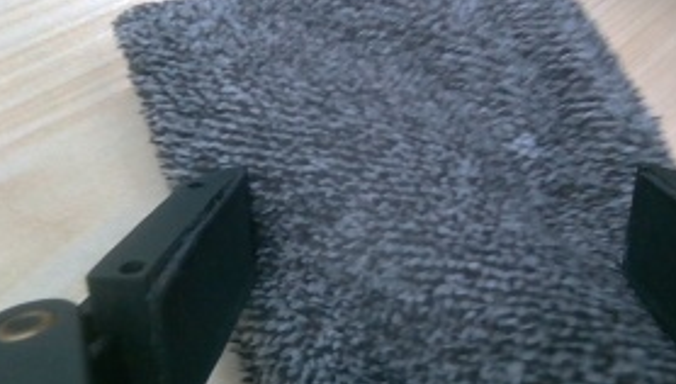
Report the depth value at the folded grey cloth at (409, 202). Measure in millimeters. 101 mm
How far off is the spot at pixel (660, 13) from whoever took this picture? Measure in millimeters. 153 mm
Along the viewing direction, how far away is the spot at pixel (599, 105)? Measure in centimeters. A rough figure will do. 11 cm
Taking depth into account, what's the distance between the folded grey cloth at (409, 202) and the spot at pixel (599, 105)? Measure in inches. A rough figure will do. 2 in
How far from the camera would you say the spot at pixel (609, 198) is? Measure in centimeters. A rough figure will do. 10 cm
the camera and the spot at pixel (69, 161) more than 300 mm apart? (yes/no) no
